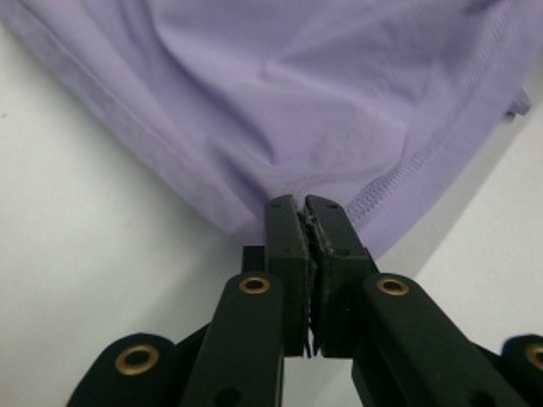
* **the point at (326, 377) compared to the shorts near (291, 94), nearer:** the point at (326, 377)
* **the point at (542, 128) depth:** 7.6 inches
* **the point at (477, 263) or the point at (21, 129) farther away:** the point at (21, 129)
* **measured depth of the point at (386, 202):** 5.9 inches
